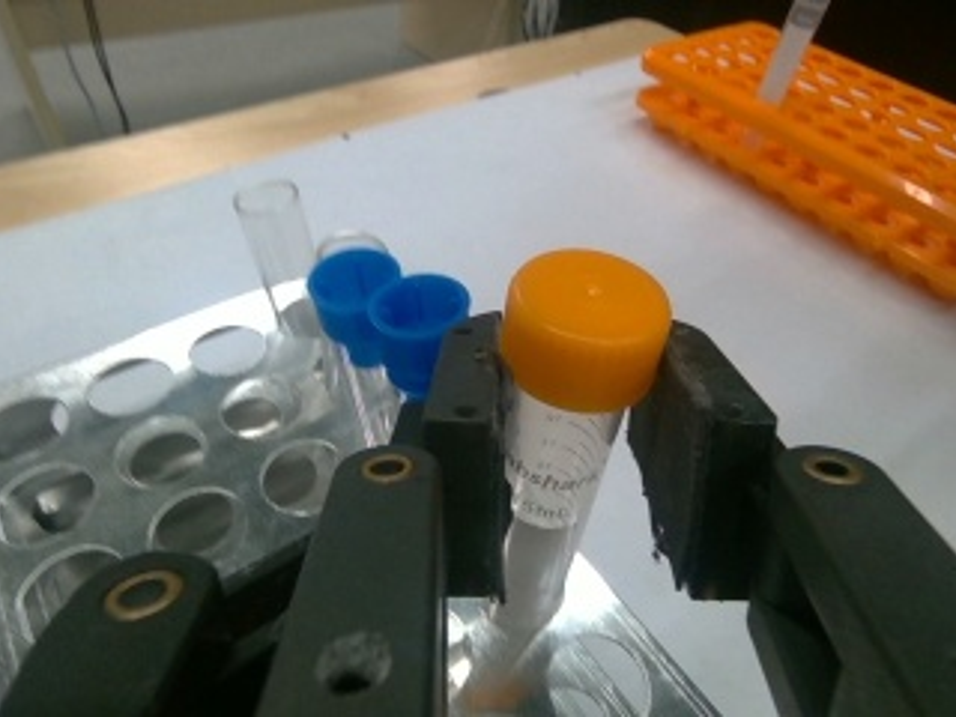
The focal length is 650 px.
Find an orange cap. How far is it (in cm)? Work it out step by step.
Pixel: (587, 306)
Edges: (506, 315), (662, 346)
Size in pixels = √((662 − 506)² + (346 − 315)²) = 159 px
True size ≈ 2.2 cm
Depth = focal length × true size / size in pixels = 650 × 2.2 / 159 = 9.0 cm
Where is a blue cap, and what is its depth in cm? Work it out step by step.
Pixel: (419, 306)
Edges: (387, 368), (435, 276)
Size in pixels = √((435 − 387)² + (368 − 276)²) = 104 px
True size ≈ 1.7 cm
Depth = focal length × true size / size in pixels = 650 × 1.7 / 104 = 10.6 cm
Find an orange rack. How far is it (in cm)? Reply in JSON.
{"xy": [882, 159], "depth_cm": 33.5}
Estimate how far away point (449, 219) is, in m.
0.342
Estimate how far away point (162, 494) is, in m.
0.135
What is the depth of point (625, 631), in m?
0.125
